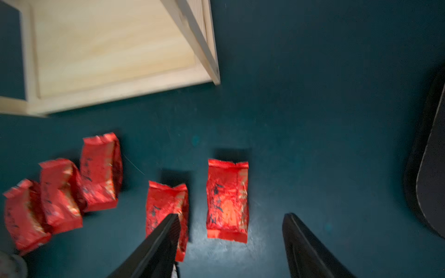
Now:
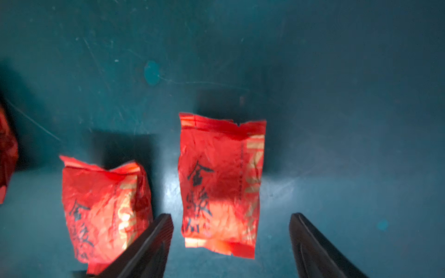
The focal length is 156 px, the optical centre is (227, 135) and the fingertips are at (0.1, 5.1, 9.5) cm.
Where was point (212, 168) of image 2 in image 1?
[223, 186]
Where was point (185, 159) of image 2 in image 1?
[210, 181]
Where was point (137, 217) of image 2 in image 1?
[183, 215]
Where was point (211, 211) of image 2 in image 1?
[222, 209]
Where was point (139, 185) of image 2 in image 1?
[185, 198]
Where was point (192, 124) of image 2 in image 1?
[214, 164]
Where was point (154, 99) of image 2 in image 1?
[194, 152]
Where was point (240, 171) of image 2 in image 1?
[237, 187]
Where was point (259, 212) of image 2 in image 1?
[248, 212]
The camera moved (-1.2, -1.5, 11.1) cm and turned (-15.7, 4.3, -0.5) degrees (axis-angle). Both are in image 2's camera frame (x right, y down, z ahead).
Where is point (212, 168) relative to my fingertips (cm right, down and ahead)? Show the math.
Same point in image 1: (223, 186)
Lens distortion: small, but non-square pixels can throw off triangulation
Estimated depth ~ 9.2 cm
Right of the camera = (x - centre x) * depth / focal length = (212 - 227) * 9.2 / 156 = -0.9 cm
Down from the camera = (y - centre y) * depth / focal length = (168 - 135) * 9.2 / 156 = 1.9 cm
Offset = (right, down, depth) - fingertips = (-0.9, 1.9, 9.2) - (0.1, 5.1, 9.5) = (-1.0, -3.2, -0.3) cm
Is that point where the fingertips would close? no
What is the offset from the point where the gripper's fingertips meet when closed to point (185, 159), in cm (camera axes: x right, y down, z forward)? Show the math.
Same point in image 1: (210, 181)
Lens distortion: small, but non-square pixels can throw off triangulation
Estimated depth ~ 9.5 cm
Right of the camera = (x - centre x) * depth / focal length = (185 - 227) * 9.5 / 156 = -2.6 cm
Down from the camera = (y - centre y) * depth / focal length = (159 - 135) * 9.5 / 156 = 1.5 cm
Offset = (right, down, depth) - fingertips = (-2.6, 1.5, 9.5) - (0.1, 5.1, 9.5) = (-2.7, -3.6, 0.0) cm
Is that point where the fingertips would close? no
